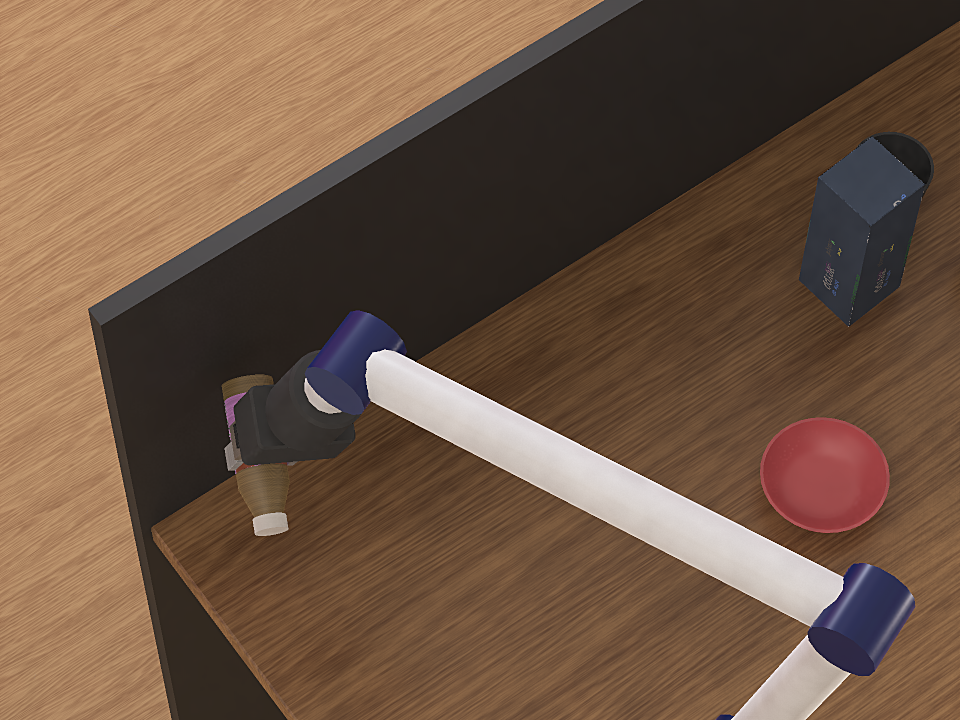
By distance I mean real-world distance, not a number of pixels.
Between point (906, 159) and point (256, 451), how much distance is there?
0.803 meters

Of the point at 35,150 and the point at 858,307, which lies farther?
the point at 35,150

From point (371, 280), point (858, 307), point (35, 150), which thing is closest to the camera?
point (371, 280)

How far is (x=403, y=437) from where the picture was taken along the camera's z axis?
2.977 metres

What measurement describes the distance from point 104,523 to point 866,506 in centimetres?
124.0

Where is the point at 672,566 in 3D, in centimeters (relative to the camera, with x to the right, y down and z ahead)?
(18.1, 19.4, 291.2)

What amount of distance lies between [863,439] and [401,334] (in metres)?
0.450

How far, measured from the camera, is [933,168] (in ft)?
9.929

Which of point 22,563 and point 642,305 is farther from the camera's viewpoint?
point 22,563

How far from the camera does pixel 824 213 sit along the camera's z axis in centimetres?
293.6

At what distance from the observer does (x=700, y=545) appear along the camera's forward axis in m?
2.351

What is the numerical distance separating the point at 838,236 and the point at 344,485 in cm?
52.5

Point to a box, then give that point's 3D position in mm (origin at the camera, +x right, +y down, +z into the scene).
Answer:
(860,230), at (355, -121, 2898)

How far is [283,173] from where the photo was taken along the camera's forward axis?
410.2 cm

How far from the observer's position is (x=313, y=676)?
2.855 metres

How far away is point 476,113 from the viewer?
2.715m

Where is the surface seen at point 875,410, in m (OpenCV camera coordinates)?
(0.382, 0.049, 2.995)

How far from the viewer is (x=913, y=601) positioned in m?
2.314
